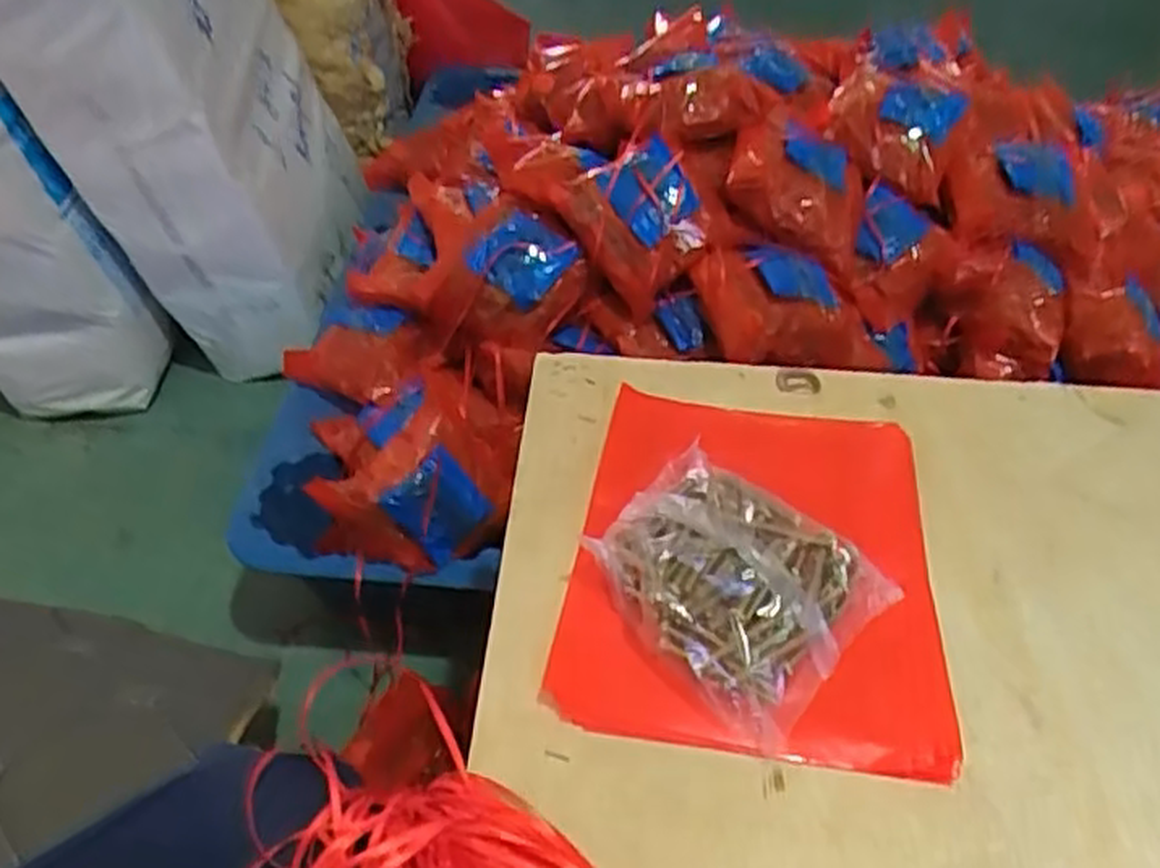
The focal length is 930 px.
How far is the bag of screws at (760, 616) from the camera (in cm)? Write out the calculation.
Edges: (623, 506), (832, 670)
True span: about 12.6 cm
Apparent span = sqrt((832 - 623)^2 + (670 - 506)^2) = 266 px
Depth = focal length * true span / apparent span = 930 * 12.6 / 266 = 44.1 cm
